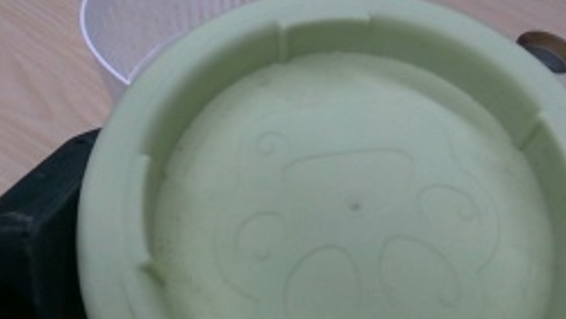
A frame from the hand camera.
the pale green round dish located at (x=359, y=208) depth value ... 0.073 meters
